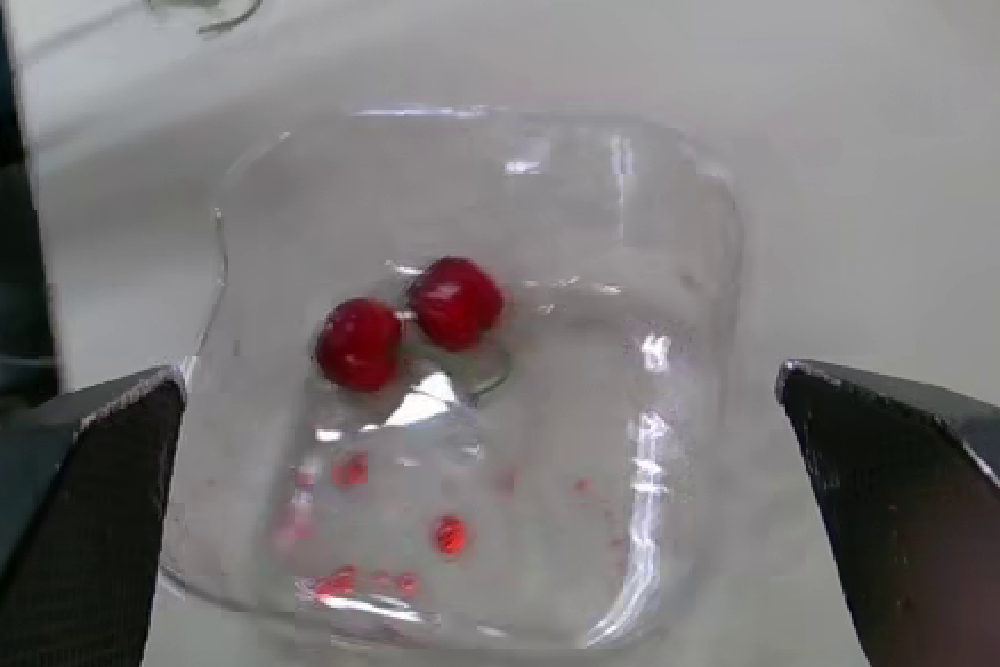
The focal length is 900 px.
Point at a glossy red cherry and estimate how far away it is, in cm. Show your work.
Pixel: (355, 352)
Endpoints: (358, 300), (358, 391)
Size in the image = 391 - 300 = 91 px
True size ≈ 3.0 cm
Distance from the camera = focal length * true size / size in the image = 900 * 3.0 / 91 = 29.7 cm
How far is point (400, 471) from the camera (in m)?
0.283
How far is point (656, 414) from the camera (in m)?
0.277
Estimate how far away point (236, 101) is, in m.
0.387
